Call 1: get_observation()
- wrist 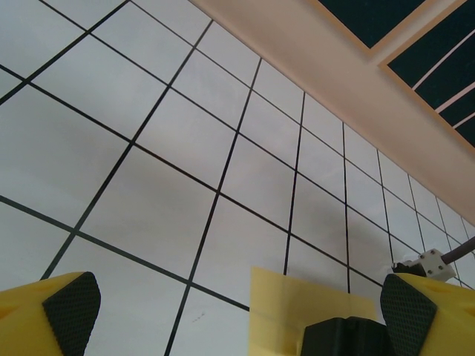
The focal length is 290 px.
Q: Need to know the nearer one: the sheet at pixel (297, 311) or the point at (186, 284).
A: the point at (186, 284)
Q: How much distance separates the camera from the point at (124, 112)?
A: 29.1 cm, roughly.
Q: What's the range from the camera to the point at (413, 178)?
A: 62.9 cm, roughly.
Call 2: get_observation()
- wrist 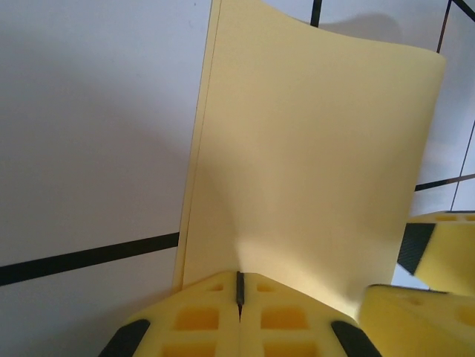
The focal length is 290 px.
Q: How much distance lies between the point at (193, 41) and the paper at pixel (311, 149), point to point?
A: About 5.4 cm.
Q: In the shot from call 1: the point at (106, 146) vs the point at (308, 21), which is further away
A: I think the point at (308, 21).
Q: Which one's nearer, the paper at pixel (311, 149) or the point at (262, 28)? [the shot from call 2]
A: Looks like the point at (262, 28).
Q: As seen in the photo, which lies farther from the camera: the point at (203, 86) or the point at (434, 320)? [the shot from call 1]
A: The point at (203, 86) is the farther one.
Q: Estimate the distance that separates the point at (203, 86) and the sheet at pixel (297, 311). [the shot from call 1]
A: About 28.7 cm, straight-line.
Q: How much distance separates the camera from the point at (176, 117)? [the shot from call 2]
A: Roughly 6.9 cm.
